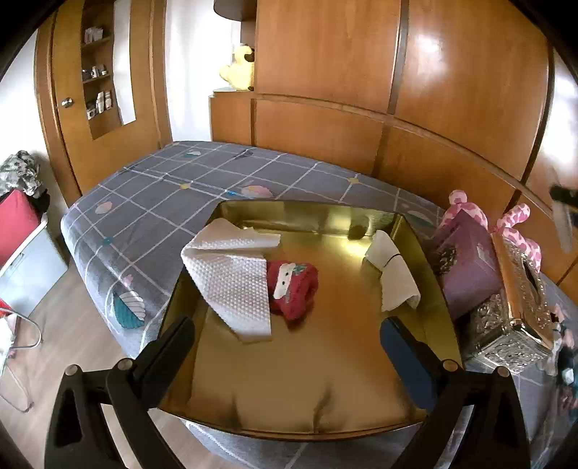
Q: Determine whether the surface at x=184, y=370 or the surface at x=423, y=303 is closer to the camera.
A: The surface at x=184, y=370 is closest.
Q: How big is the depth gap between the surface at x=191, y=74 and the surface at x=218, y=341? Roughly is fine.
A: Around 853 mm deeper.
Q: Where along the depth axis is the surface at x=470, y=189, counting from the camera? Roughly is fine.
A: About 390 mm from the camera.
